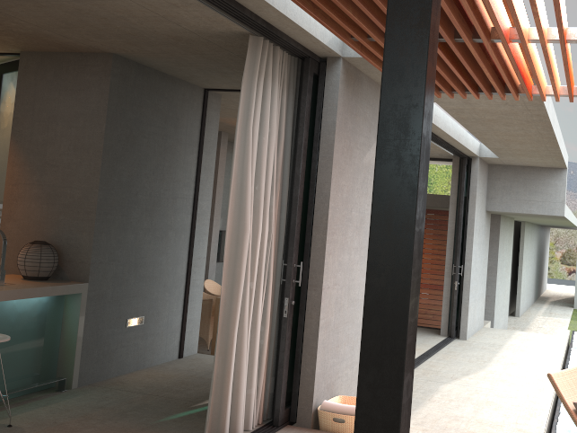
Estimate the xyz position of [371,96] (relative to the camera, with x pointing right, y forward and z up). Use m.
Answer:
(0.78, 7.29, 1.11)

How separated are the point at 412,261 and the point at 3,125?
6.95 m

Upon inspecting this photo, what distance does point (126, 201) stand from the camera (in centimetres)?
759

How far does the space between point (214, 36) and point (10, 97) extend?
2.99 m

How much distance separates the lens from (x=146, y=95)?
774cm

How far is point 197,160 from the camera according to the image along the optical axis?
881cm

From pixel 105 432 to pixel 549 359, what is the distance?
8648 mm

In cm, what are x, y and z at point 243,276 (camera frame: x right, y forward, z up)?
(-32, 583, -43)

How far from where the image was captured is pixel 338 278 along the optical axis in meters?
6.76

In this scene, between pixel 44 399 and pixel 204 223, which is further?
pixel 204 223

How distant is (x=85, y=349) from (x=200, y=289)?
6.89 ft

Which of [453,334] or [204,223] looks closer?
[204,223]

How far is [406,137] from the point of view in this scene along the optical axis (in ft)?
6.82

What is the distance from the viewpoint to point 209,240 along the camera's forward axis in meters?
13.6

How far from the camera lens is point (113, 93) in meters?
7.23

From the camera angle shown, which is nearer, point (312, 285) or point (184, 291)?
point (312, 285)

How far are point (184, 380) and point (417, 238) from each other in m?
5.99

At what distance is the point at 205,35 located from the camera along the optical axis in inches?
239

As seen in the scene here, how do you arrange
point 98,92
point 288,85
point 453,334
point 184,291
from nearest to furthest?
point 288,85, point 98,92, point 184,291, point 453,334

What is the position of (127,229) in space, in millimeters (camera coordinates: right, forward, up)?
(-1509, 7661, -115)

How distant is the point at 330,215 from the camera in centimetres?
643

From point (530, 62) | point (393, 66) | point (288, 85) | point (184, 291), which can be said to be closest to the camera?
point (393, 66)

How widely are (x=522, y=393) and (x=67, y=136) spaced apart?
6.18 meters
